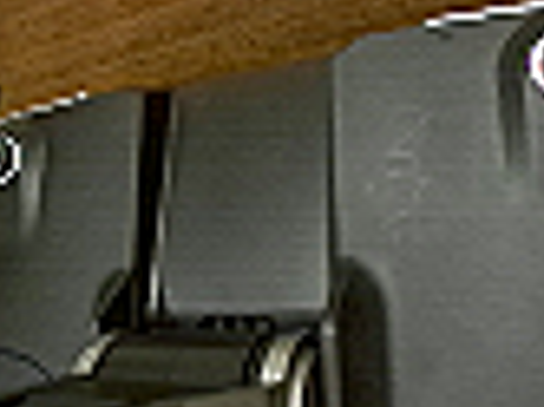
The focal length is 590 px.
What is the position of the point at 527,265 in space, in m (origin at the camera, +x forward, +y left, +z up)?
(0.412, -0.174, -0.042)

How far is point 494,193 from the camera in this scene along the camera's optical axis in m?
0.427

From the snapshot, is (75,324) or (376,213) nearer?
(376,213)

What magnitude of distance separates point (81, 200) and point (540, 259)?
0.407 metres

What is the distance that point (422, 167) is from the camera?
1.465ft

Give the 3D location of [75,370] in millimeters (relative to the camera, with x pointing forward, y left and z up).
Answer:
(424, 143, -122)

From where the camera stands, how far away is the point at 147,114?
0.575m

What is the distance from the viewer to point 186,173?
57.6cm

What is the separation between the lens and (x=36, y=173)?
607 millimetres

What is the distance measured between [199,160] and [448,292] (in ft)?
0.883

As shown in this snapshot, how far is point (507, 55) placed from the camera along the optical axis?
43.7cm

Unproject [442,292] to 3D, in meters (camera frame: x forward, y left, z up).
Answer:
(0.424, -0.120, -0.063)

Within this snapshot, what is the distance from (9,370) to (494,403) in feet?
1.451

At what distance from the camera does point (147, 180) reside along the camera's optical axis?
563 mm

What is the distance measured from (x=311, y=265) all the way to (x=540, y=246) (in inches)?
6.80

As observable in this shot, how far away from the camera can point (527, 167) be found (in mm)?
422

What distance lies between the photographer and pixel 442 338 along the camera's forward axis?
1.370 feet

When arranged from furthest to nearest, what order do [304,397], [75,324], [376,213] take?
1. [75,324]
2. [376,213]
3. [304,397]

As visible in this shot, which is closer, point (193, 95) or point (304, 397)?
point (304, 397)

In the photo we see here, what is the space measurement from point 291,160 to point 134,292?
0.186 meters

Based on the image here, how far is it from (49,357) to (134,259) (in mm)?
129

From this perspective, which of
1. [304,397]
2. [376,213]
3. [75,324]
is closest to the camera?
[304,397]
